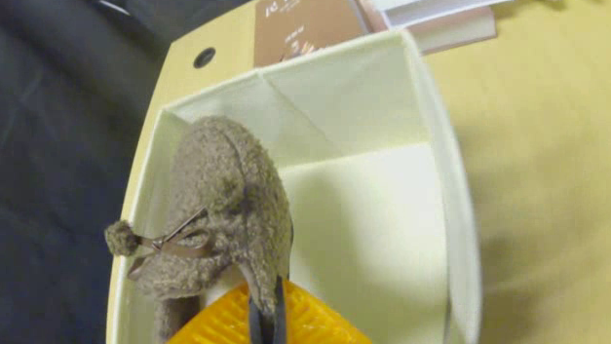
Input: Estimate the distance between the camera and the fuzzy brown shoe at pixel (215, 218). Answer in inches. Roughly is fine.
Output: 5
Input: Find the distance between the surface at (352, 188) and the camera. Answer in inches. Roughly is fine.
Output: 12
Input: Find the distance between the surface at (279, 105) and the fuzzy brown shoe at pixel (215, 218). Answer in inches. Roughly is fine.
Output: 5
